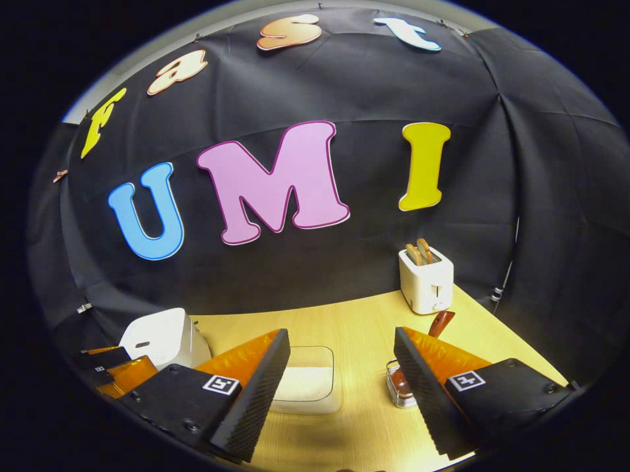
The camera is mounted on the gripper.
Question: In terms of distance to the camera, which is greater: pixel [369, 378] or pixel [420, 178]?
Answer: pixel [420, 178]

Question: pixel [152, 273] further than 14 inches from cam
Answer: yes

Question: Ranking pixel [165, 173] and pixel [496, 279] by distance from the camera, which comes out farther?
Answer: pixel [496, 279]

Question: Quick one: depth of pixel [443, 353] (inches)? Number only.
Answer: 3.4

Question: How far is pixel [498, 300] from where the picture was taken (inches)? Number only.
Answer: 22.2

